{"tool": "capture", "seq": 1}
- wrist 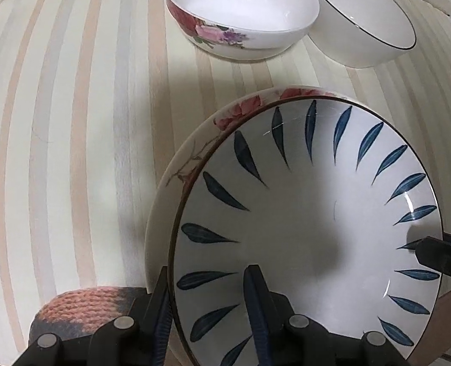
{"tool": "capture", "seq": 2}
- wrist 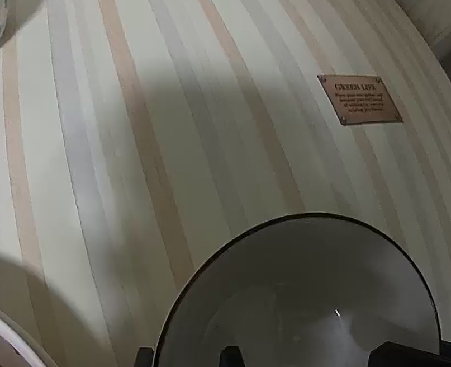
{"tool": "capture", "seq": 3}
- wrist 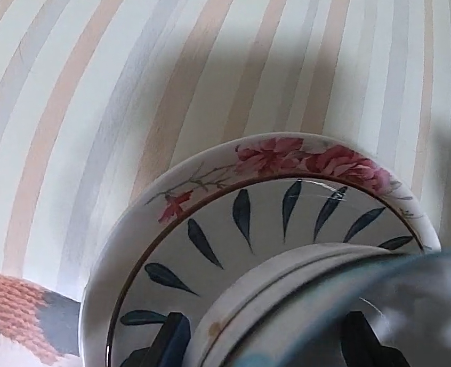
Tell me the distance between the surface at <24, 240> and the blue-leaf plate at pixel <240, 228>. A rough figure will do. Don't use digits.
One hundred sixteen millimetres.
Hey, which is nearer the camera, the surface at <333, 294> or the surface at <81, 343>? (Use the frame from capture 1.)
The surface at <81, 343>.
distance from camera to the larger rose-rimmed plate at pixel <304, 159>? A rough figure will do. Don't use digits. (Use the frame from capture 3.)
One hundred forty-three millimetres.
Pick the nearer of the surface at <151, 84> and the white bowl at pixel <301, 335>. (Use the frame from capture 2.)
The white bowl at pixel <301, 335>.
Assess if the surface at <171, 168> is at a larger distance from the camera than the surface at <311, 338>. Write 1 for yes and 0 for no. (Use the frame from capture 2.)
1
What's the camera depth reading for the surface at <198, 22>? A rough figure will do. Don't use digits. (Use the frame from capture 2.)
Two hundred sixty-four millimetres.
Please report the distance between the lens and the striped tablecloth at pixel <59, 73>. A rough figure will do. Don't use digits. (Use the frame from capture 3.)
One hundred sixty-two millimetres.
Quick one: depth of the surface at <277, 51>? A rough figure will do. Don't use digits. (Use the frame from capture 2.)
Two hundred seventy millimetres.
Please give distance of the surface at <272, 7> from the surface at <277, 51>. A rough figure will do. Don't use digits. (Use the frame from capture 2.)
Sixty millimetres.
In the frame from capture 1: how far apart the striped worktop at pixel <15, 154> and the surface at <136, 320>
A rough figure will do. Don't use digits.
One hundred eighty millimetres.
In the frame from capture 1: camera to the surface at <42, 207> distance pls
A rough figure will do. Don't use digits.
One hundred fifty-five millimetres.
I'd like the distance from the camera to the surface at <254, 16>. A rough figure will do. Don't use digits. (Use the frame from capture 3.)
One hundred ninety-four millimetres.
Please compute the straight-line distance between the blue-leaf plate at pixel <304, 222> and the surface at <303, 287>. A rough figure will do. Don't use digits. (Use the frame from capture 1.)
Forty-one millimetres.
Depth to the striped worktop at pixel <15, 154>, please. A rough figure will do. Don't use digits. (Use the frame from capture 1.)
One hundred fifty-nine millimetres.
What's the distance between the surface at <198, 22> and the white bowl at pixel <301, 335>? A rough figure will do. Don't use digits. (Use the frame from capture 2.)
Two hundred forty-four millimetres.
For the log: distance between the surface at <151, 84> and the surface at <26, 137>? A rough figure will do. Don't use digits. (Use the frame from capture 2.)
Ninety-three millimetres.
